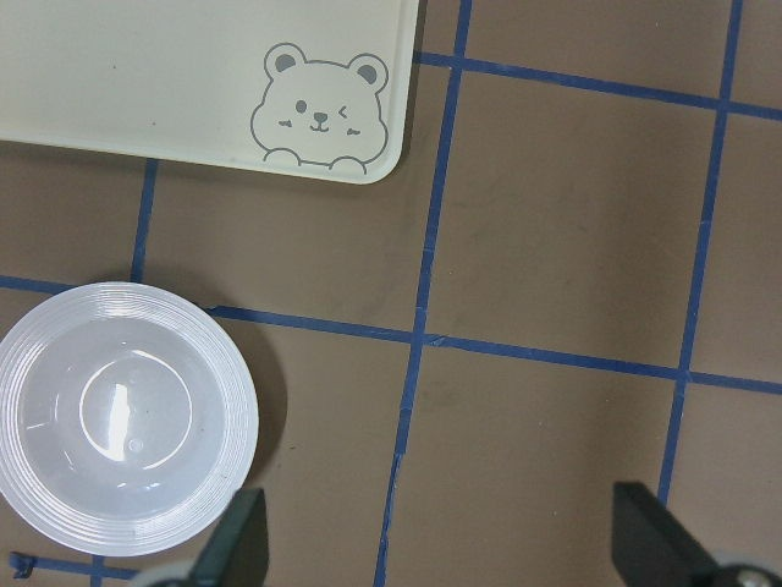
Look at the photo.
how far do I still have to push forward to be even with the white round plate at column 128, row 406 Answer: around 0.319 m
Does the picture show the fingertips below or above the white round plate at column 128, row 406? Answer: below
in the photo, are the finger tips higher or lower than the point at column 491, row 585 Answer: higher
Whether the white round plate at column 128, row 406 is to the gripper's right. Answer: no
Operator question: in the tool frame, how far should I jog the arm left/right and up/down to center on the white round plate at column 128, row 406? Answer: left 0.240 m / down 0.068 m
